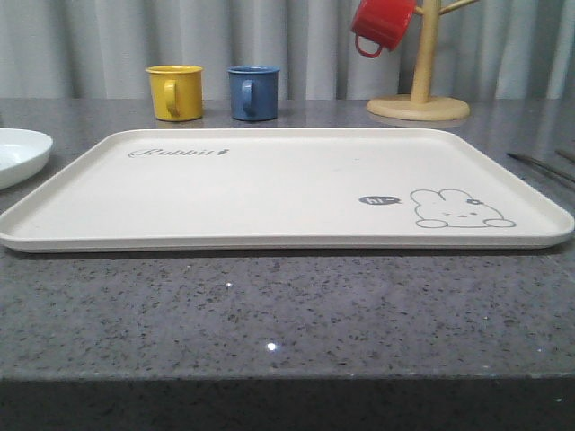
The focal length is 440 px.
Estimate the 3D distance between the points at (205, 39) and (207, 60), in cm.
3.4
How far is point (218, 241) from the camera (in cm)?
26.6
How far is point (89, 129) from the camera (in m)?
0.867
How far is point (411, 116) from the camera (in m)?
0.620
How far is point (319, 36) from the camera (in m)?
0.731
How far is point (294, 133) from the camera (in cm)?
50.8
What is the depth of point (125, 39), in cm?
73.7
